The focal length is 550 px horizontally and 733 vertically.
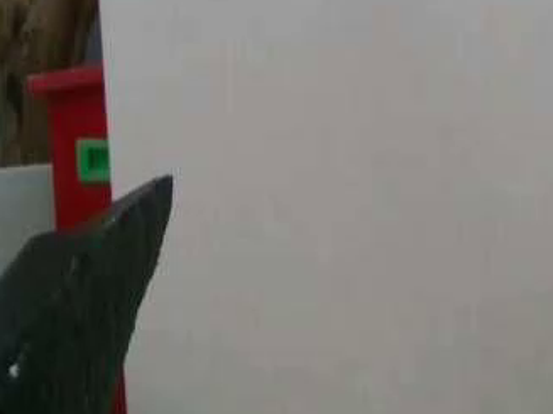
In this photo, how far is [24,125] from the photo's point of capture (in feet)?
3.03

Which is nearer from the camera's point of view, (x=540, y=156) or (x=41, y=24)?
(x=540, y=156)

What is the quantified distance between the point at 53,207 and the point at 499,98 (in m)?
0.61

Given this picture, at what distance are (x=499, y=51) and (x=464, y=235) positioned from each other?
0.12 m

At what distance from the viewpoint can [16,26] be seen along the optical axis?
0.92 metres

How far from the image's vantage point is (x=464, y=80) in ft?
1.43

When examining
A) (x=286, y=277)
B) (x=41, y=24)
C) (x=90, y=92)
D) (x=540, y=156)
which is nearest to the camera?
(x=540, y=156)

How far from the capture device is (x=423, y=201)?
1.501ft

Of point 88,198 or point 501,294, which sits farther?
point 88,198

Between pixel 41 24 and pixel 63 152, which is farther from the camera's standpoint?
pixel 41 24

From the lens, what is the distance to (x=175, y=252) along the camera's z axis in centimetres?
52.7

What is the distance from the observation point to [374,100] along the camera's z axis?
460mm

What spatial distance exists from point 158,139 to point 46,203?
347mm

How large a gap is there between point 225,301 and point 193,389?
2.96 inches

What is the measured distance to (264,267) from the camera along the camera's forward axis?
0.51m

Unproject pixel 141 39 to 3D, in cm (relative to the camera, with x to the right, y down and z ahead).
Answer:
(-12.1, -11.4, 51.3)

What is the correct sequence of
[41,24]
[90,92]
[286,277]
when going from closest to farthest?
[286,277] → [90,92] → [41,24]

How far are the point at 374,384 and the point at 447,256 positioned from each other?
110 millimetres

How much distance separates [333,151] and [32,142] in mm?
627

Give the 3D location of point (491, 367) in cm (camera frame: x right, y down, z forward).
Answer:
(18.6, 10.4, 45.7)

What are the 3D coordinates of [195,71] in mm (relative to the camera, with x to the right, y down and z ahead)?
(-71, -91, 502)

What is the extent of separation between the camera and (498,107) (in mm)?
432

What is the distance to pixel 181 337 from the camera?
0.54m
